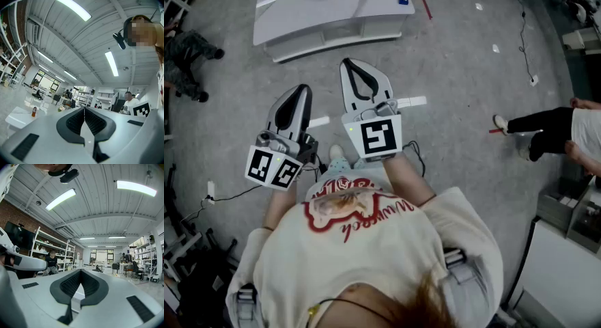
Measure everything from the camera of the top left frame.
How far is the spot at pixel column 100, row 52 from where the picture was taken? Report lengths in feet. 5.6 feet
which is nearer, the spot at pixel column 97, row 91 or the spot at pixel column 128, row 76 The spot at pixel column 128, row 76
Tell me by how much the spot at pixel column 103, row 88 is farther from the camera than the spot at pixel column 42, row 101. Report lengths in feet. 18.8 feet
